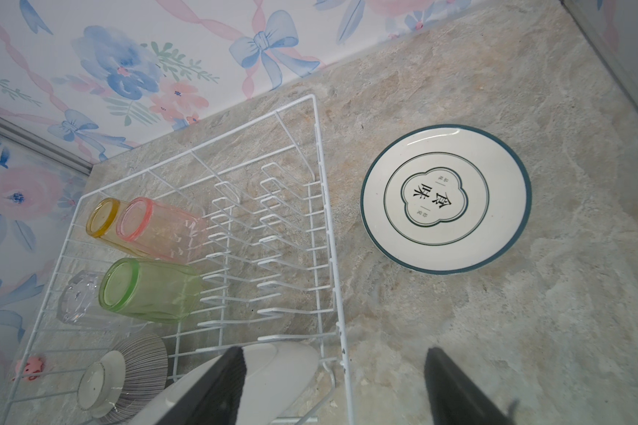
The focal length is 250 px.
- Which side of centre, left or right, is the only one the pink tumbler at (165, 230) is present in?
= left
- When the gripper slides sideways to push the green tumbler at (150, 290), which side of the gripper trails, right or left, from the camera's view?
= right
- Was the camera aimed too far right to have the green tumbler at (150, 290) centred?
= yes
- Drag the plate at (447, 195) horizontally toward the nearest side edge of the frame. Which of its sides is at the front, right or left?
= right
